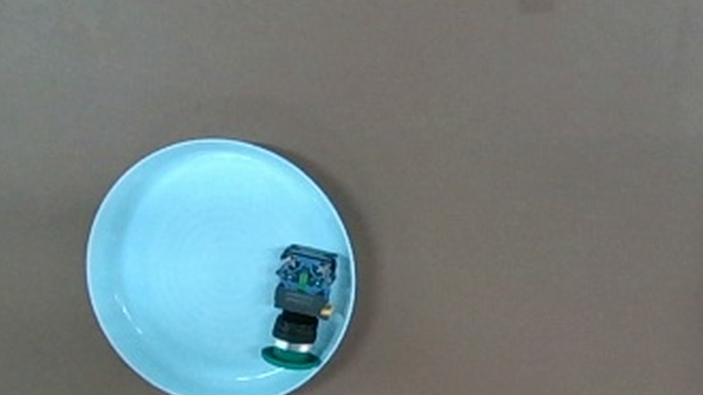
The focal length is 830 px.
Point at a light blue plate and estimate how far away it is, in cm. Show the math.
Pixel: (192, 232)
Edges: (88, 273), (353, 273)
Size in pixels = 353 - 88 = 265 px
Actual size ≈ 18.2 cm
Distance from the camera = focal length × actual size / size in pixels = 830 × 18.2 / 265 = 57.0 cm
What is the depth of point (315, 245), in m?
0.56
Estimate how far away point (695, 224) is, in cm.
54.4
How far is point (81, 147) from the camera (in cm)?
56.5
